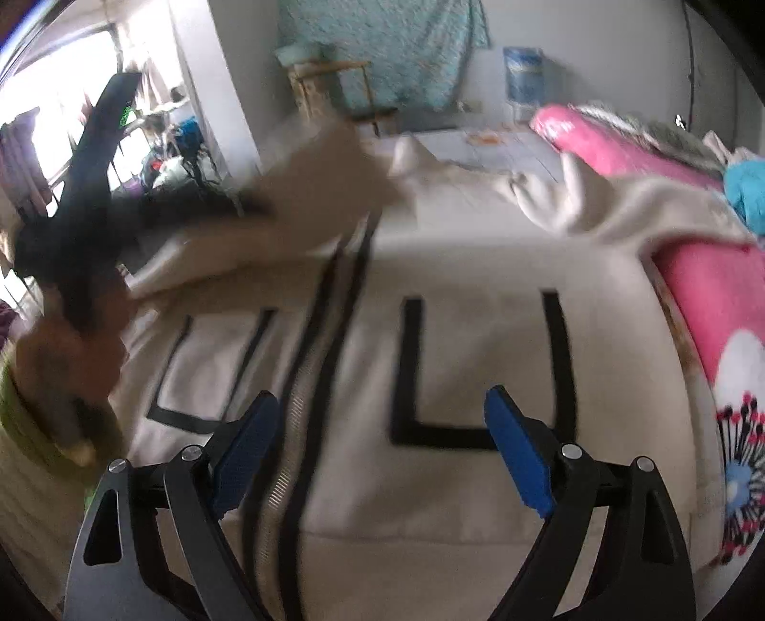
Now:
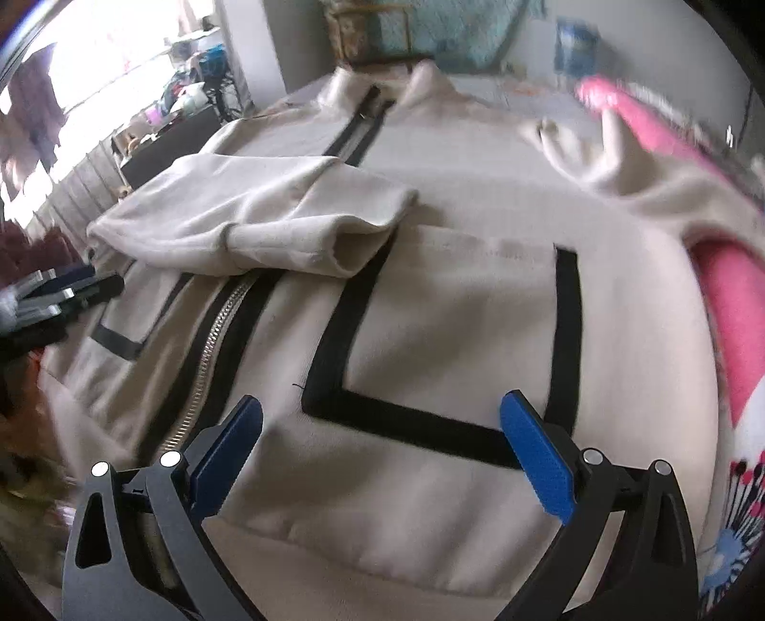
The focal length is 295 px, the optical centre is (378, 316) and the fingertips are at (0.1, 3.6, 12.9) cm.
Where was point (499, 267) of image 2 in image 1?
[501, 316]
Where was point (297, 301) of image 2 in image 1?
[362, 363]
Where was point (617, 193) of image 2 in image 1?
[582, 230]
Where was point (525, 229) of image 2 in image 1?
[515, 282]
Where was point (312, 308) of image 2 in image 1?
[376, 367]
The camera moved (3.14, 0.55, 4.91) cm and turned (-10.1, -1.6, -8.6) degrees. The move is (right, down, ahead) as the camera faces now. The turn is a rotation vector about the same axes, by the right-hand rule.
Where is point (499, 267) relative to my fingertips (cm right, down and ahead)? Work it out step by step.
In image 1: (501, 316)
Lens distortion: too large to triangulate
Depth: about 14.5 cm
Right of the camera: about 6.4 cm
Down from the camera: about -2.6 cm
Offset = (right, down, depth) - fingertips = (6.4, -2.6, 14.5) - (0.1, 3.6, 12.9) = (6.3, -6.2, 1.6) cm
Would closing now pinch that exact spot? no
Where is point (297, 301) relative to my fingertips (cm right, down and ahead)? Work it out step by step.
In image 1: (362, 363)
Lens distortion: small
Corrected for the turn = (362, 363) rotated by (10.1, 1.6, 8.6) degrees = (367, 309)
Shift in x = 367 - 297 = 70 px
Pixels from centre = 367 - 378 = -11 px
Depth = (focal length * move right - pixels from centre * move ahead) / shift = (295 * 3.14 - (-11) * 4.91) / 70 = (926.3 - (-54.01)) / 70 = 980.31 / 70 = 14.0 cm
Right of the camera = (x - centre x) * depth / focal length = (297 - 378) * 14.0 / 295 = -3.8 cm
Down from the camera = (y - centre y) * depth / focal length = (301 - 316) * 14.0 / 295 = -0.7 cm
Offset = (right, down, depth) - fingertips = (-3.8, -0.7, 14.0) - (0.1, 3.6, 12.9) = (-3.9, -4.3, 1.1) cm
Would closing now pinch that exact spot? no
